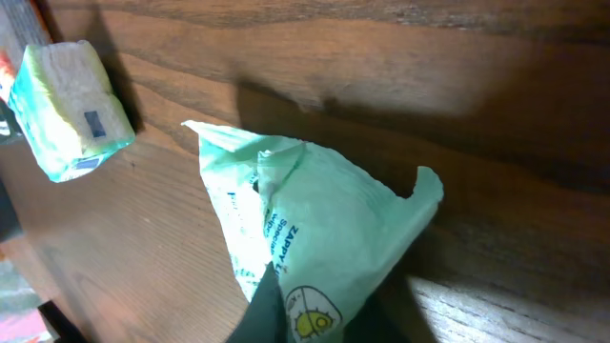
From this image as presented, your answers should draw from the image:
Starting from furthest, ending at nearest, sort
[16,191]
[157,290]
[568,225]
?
[16,191] → [157,290] → [568,225]

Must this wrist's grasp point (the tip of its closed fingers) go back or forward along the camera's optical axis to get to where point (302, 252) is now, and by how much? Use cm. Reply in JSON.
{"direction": "back", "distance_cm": 2.7}

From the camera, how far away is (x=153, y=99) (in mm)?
136

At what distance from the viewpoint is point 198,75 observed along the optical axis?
11.3cm

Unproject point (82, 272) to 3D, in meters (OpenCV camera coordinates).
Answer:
(-0.237, 0.111, 0.331)

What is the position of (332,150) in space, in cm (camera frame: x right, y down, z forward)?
(0.8, -0.6, 8.6)

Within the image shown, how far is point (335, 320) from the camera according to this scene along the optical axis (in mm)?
60

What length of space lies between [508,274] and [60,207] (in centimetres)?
35.6

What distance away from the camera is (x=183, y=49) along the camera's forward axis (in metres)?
0.113

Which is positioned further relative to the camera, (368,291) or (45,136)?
(45,136)

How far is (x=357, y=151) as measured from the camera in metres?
0.085

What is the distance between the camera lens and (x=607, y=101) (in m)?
0.053

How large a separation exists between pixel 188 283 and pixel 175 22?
0.139 meters

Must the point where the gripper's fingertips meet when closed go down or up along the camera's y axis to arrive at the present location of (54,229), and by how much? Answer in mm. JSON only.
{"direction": "down", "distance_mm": 30}

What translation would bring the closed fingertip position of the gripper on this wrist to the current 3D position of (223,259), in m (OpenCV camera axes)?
(-0.037, 0.008, 0.052)

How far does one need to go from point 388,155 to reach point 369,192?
13 millimetres

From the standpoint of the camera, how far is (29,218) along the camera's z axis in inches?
16.08

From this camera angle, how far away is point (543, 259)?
6.7cm

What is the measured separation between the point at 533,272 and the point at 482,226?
14 millimetres

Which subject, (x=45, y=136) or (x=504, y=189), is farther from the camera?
(x=45, y=136)

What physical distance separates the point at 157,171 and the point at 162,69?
5.5cm

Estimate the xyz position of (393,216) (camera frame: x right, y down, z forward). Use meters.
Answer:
(0.021, 0.011, 0.070)

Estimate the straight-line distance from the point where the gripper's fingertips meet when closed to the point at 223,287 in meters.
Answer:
0.077

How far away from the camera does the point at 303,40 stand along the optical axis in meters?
0.083

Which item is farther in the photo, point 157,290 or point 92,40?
point 157,290

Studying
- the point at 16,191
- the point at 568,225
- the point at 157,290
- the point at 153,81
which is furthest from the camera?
the point at 16,191
